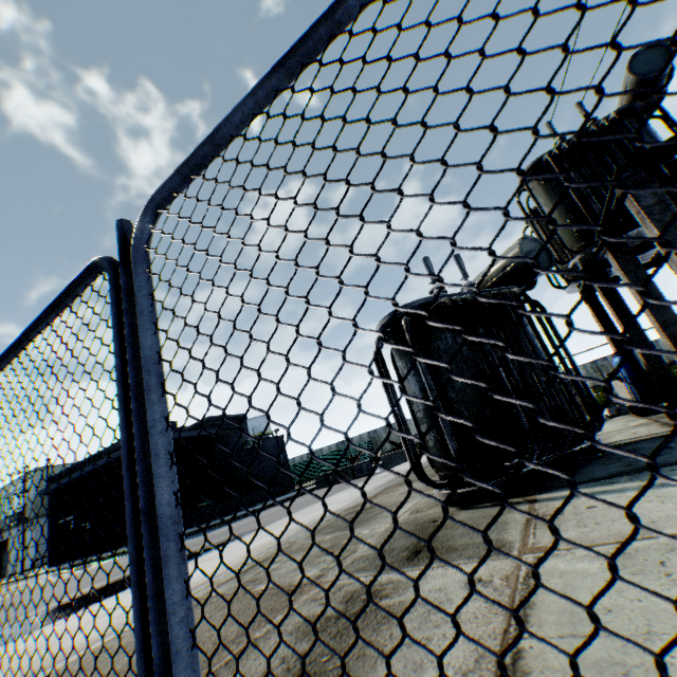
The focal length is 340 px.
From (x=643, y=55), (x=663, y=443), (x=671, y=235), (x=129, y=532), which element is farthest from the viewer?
(x=643, y=55)

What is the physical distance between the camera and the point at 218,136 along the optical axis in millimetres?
1167

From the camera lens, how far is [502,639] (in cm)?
165

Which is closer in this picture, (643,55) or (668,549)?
(668,549)

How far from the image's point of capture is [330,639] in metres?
2.16

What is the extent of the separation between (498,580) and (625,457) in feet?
11.3

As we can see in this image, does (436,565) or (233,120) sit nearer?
(233,120)

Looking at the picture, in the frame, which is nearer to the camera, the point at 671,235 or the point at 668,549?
the point at 668,549

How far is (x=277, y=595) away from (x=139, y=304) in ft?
11.0

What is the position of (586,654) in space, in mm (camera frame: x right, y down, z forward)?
(1023, 1302, 1396)

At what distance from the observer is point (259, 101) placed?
3.57 feet

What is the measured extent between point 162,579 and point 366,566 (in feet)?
9.51

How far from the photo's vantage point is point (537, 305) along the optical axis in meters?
6.11

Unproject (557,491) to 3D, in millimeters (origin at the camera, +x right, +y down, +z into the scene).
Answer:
(2496, 1738, 3850)

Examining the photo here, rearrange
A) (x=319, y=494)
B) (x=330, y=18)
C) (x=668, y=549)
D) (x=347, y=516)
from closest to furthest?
(x=330, y=18)
(x=668, y=549)
(x=347, y=516)
(x=319, y=494)

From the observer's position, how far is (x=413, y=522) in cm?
455

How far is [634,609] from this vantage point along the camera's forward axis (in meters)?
1.57

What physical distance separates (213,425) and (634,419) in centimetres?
2539

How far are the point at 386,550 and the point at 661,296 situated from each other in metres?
6.43

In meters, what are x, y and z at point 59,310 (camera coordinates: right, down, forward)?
(-1.44, -0.15, 1.75)

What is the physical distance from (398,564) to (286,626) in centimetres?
111

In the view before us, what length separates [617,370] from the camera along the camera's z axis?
0.53 meters

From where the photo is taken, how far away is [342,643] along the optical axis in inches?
81.4
